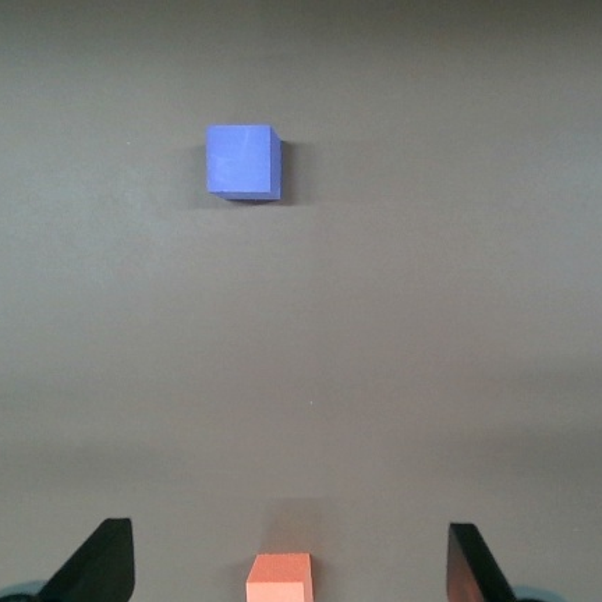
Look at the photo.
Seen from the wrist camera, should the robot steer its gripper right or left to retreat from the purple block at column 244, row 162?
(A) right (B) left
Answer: (A) right
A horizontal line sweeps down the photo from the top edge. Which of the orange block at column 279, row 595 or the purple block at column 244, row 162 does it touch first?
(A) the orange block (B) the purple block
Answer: (B) the purple block
